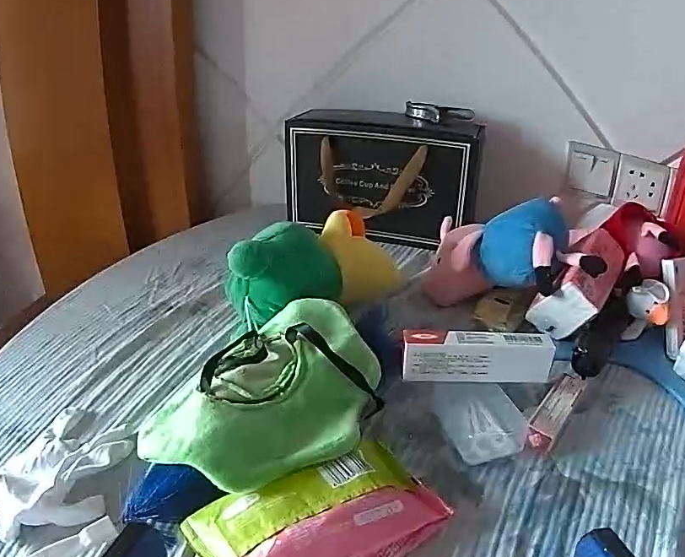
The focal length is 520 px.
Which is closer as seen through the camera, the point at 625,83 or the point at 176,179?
the point at 625,83

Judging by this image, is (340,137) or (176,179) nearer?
(340,137)

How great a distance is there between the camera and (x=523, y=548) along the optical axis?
1.059 ft

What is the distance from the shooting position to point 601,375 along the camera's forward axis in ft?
1.649

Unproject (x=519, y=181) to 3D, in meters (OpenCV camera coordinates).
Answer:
(0.275, -0.161, 0.781)

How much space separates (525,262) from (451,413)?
185 mm

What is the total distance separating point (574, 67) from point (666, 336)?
412mm

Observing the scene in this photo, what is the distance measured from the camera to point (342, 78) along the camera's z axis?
80.4 centimetres

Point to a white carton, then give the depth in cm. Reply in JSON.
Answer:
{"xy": [477, 356], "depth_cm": 43.0}

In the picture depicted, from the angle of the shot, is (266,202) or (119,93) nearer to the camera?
(119,93)

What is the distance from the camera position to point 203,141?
93.3 cm

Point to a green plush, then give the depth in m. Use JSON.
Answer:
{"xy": [278, 273], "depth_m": 0.493}

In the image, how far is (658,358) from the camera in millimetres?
521

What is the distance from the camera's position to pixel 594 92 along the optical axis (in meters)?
0.679

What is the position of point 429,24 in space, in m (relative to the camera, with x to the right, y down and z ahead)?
(0.126, -0.397, 0.722)

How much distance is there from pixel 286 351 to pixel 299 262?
0.103m

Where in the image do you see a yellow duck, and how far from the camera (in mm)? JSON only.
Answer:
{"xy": [359, 254], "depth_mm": 555}

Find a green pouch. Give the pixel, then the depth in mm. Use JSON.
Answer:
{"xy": [274, 402], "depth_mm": 391}

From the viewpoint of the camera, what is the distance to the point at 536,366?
1.424 feet

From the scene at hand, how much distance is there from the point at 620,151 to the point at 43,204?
41.30 inches

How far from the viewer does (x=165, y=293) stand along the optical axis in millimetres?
655
